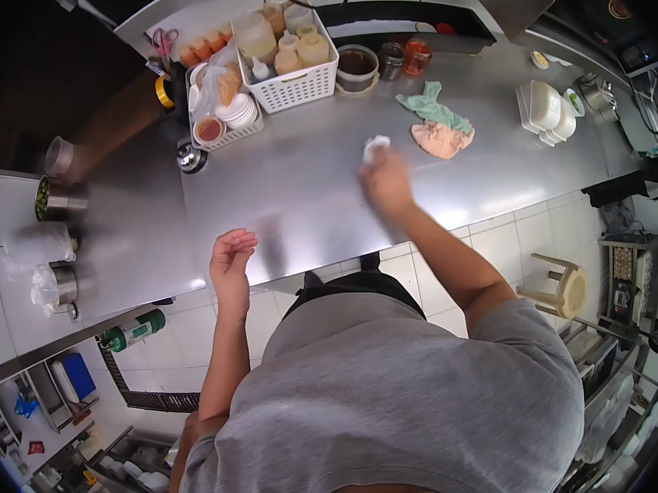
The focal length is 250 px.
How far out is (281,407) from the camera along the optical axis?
0.18 metres

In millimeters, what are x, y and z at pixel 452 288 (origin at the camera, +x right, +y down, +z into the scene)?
(199, 66, 371)

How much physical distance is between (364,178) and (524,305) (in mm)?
361

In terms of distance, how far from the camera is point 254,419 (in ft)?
0.57

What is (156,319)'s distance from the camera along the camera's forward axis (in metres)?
1.17

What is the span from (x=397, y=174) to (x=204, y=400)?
511 mm

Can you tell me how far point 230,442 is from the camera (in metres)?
0.16

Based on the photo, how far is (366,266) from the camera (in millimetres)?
1349

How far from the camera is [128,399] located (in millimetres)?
1470

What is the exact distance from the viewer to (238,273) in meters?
0.34

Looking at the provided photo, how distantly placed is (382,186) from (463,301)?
243 mm

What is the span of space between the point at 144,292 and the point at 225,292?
43.9 centimetres

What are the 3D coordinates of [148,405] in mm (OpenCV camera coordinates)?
(-1631, 1436, 1492)

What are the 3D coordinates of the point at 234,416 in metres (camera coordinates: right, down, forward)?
(-0.085, 0.153, 0.178)

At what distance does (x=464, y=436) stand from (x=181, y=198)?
655 mm

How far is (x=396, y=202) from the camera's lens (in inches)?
16.75

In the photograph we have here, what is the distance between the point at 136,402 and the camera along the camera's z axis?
4.856ft

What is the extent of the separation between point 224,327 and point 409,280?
3.917ft
